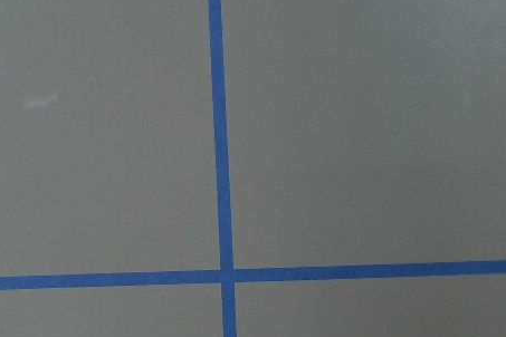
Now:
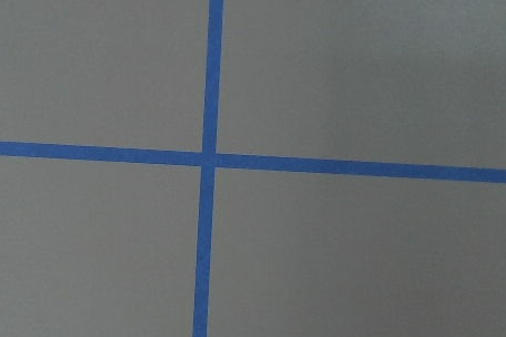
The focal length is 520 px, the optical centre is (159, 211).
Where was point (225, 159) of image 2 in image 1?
[242, 274]
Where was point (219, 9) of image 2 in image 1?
[224, 137]
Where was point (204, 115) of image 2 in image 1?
[219, 235]
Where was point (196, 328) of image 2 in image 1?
out of view
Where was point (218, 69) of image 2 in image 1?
[228, 192]
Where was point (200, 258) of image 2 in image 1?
out of view
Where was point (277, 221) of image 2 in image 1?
[297, 328]
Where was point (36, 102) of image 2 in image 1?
[65, 237]
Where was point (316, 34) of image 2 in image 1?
[315, 150]
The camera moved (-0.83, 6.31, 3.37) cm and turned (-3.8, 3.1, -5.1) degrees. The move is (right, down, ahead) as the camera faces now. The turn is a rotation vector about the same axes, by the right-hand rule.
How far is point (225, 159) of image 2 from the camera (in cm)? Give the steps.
Same point in image 1: (242, 274)
Lens distortion: small
With the camera's turn undone = (242, 274) rotated by (3.8, -3.1, 5.1) degrees = (209, 245)
Shift in y = 245 - 159 = 86 px
Pixels from centre = 245 - 211 = 34 px
Depth = (focal length * move down - pixels from centre * move ahead) / shift = (520 * 6.31 - 34 * 3.37) / 86 = (3281.2 - 114.58) / 86 = 3166.62 / 86 = 36.8 cm
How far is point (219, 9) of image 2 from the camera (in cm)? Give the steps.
Same point in image 1: (224, 137)
Lens distortion: small
With the camera's turn undone = (224, 137) rotated by (3.8, -3.1, 5.1) degrees = (204, 107)
Shift in y = 107 - 9 = 98 px
Pixels from centre = 107 - 211 = -104 px
Depth = (focal length * move down - pixels from centre * move ahead) / shift = (520 * 6.31 - (-104) * 3.37) / 98 = (3281.2 - (-350.48)) / 98 = 3631.68 / 98 = 37.1 cm
